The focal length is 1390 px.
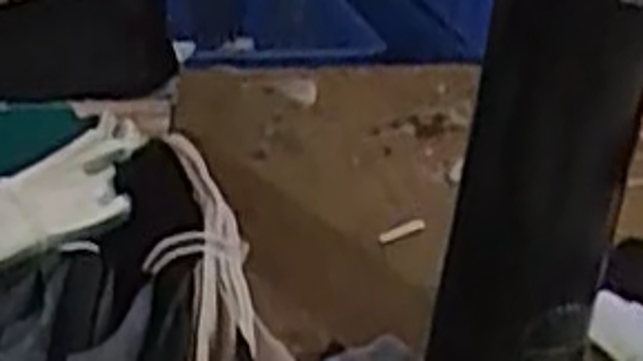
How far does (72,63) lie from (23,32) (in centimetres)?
2.6

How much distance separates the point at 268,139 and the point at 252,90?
0.06 metres

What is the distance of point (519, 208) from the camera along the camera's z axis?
601 millimetres

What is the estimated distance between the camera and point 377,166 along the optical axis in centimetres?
85.4

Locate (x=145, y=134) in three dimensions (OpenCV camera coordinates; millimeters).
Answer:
(-79, -21, 623)

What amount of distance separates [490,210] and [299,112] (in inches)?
12.70

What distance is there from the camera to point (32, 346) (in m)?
0.49

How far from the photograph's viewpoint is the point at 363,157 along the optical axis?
86.5 centimetres

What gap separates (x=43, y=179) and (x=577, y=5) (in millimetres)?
224

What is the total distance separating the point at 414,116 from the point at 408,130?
1.1 centimetres

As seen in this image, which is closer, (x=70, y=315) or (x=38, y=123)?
(x=70, y=315)

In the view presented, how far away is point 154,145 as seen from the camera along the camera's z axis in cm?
60.3

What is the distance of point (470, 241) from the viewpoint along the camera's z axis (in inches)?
24.15

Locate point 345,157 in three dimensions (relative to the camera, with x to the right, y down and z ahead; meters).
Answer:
(0.014, -0.014, 0.856)

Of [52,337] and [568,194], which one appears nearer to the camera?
[52,337]

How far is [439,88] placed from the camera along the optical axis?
987 millimetres

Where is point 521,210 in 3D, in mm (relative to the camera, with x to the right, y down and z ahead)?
(83, 13, 601)

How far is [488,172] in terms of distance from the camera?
1.956 ft

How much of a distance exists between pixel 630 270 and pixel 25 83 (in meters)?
0.34

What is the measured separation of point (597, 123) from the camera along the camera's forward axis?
582mm

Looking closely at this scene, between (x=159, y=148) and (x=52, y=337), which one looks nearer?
(x=52, y=337)
